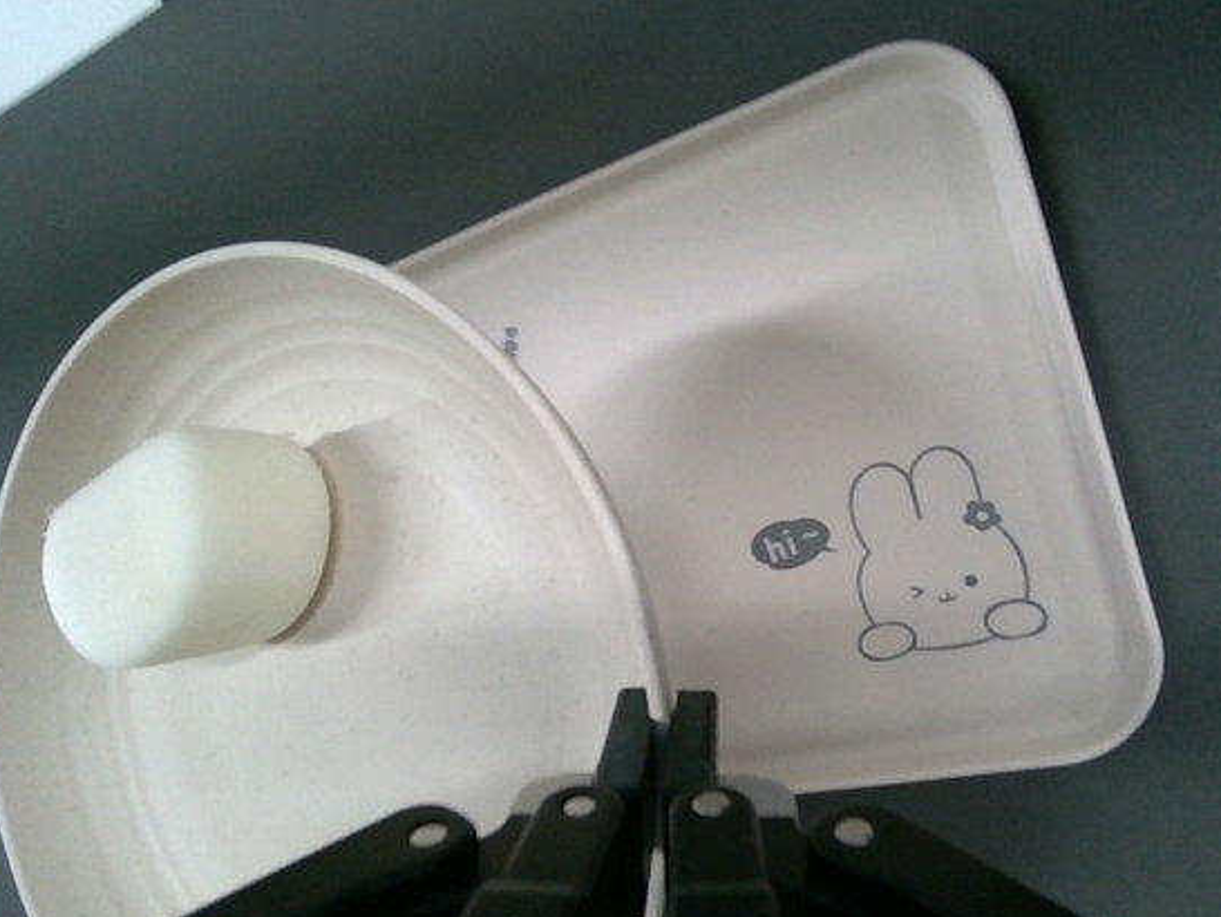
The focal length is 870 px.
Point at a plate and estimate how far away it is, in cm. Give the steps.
Pixel: (792, 320)
Endpoints: (681, 137), (963, 773)
Size in pixels = sqrt((963 - 681)^2 + (773 - 137)^2) = 696 px
True size ≈ 22.4 cm
Distance from the camera = focal length * true size / size in pixels = 870 * 22.4 / 696 = 28.0 cm
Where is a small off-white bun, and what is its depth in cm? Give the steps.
Pixel: (191, 551)
Endpoints: (166, 432), (205, 652)
Size in pixels = sqrt((205 - 166)^2 + (652 - 432)^2) = 223 px
True size ≈ 4.4 cm
Distance from the camera = focal length * true size / size in pixels = 870 * 4.4 / 223 = 17.2 cm
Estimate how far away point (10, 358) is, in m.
0.455
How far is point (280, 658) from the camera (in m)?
0.196
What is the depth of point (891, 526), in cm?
27.7
